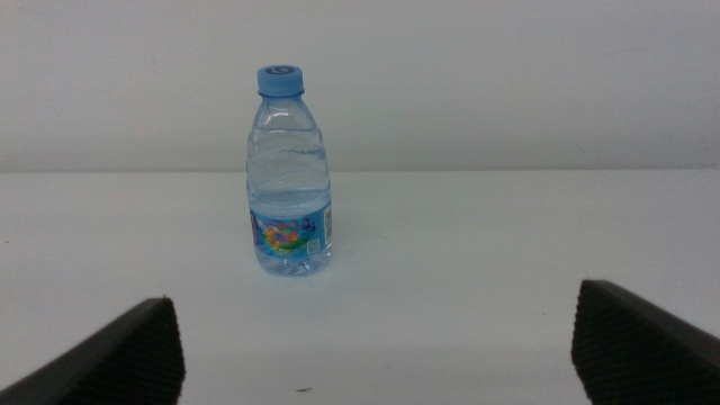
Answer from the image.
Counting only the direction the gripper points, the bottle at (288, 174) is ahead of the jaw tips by 9.8 in.
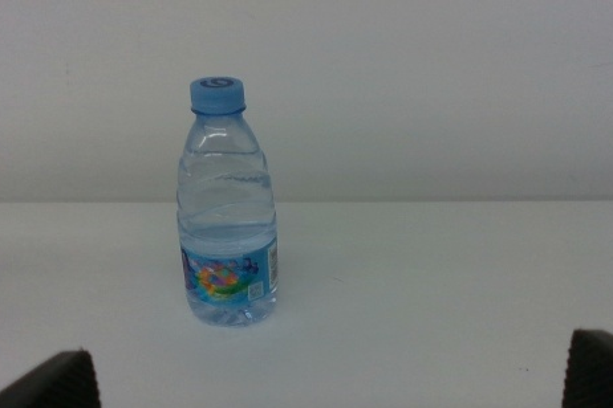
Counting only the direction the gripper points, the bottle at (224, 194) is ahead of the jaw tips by 9.8 in.
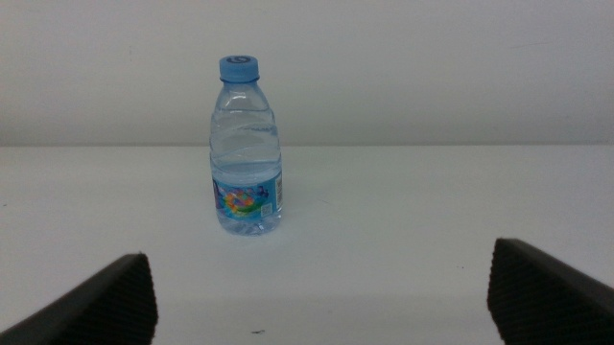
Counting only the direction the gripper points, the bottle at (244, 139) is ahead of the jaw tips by 9.8 in.
